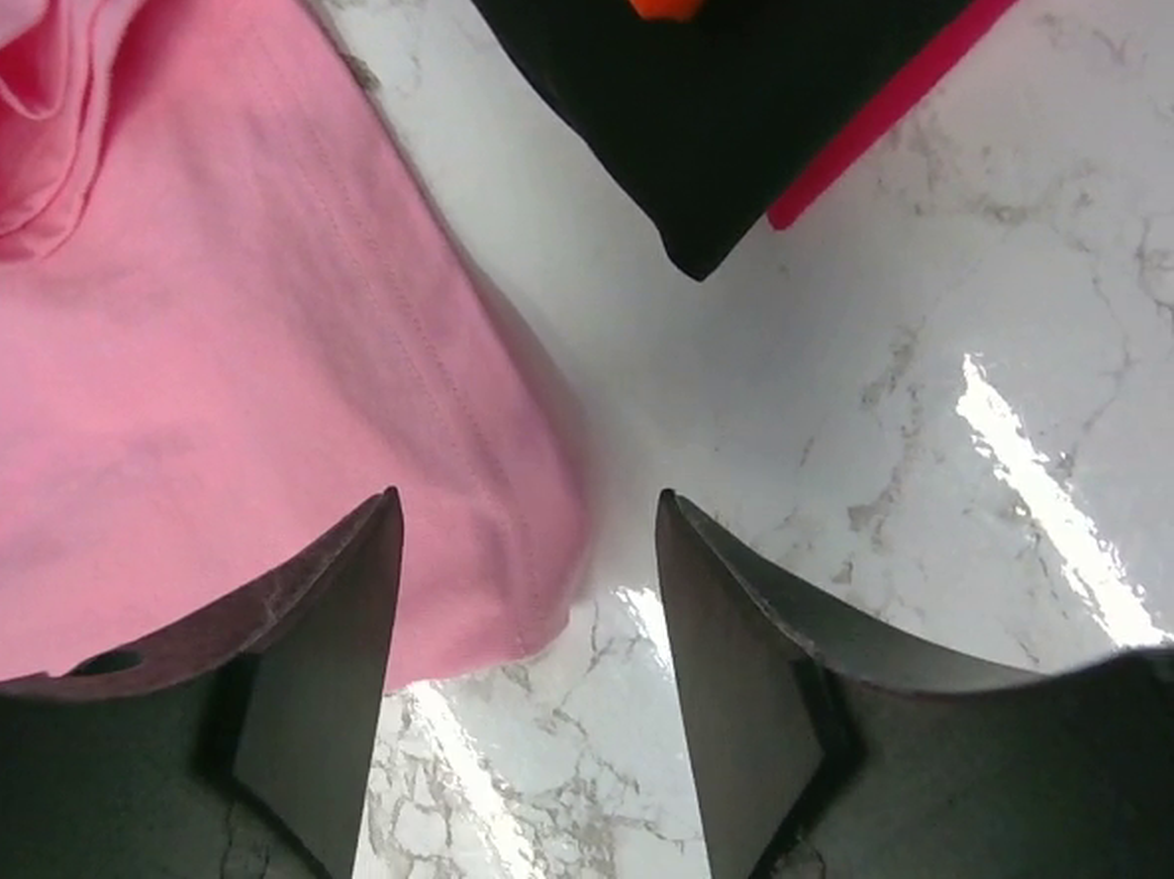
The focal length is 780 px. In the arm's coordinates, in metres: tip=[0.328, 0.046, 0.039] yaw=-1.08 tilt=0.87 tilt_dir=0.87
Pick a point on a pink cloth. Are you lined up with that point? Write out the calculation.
Pink cloth: pixel (198, 325)
Where the gripper would land if lowered straight down: (577, 489)
Offset right in the image ≈ -0.109 m
Offset up in the image ≈ 0.038 m
Image right, in the arm's axes = (cos(yaw), sin(yaw)) = (cos(-1.08), sin(-1.08)) = (0.471, -0.882)
Image up, in the arm's axes = (-sin(yaw), cos(yaw)) = (0.882, 0.471)
Move = offset right × image right + offset up × image up = -0.109 × (0.471, -0.882) + 0.038 × (0.882, 0.471) = (-0.018, 0.114) m
New position = tip + move = (0.328, 0.046) + (-0.018, 0.114) = (0.310, 0.160) m
Distance to move = √((-0.018)² + 0.114²) = 0.115 m
Lined up (within 0.02 m)? 0.115 ≥ 0.02, so no
